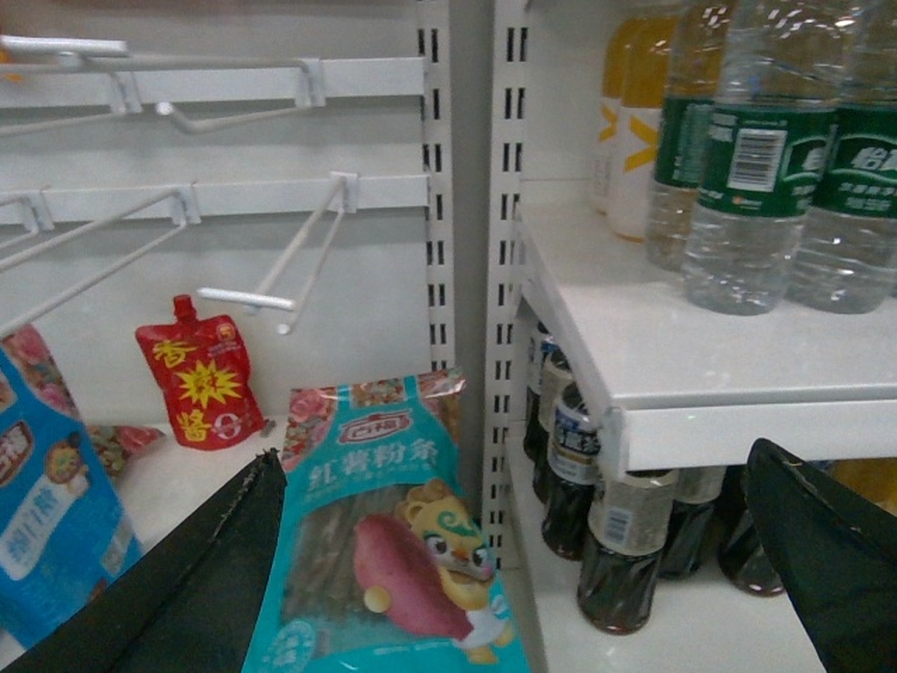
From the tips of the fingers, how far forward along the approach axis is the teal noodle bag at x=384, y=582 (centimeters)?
18.9 centimeters or so.

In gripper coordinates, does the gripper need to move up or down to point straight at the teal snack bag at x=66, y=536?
To aim directly at the teal snack bag at x=66, y=536, the end effector must shift, in its own frame, down.

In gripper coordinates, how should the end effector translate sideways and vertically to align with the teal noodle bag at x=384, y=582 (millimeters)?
The gripper should go 61 millimeters left and 281 millimeters down.

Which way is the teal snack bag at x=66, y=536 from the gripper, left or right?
I'm going with left.

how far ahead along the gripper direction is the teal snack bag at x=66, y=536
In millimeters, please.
About 195 millimeters.

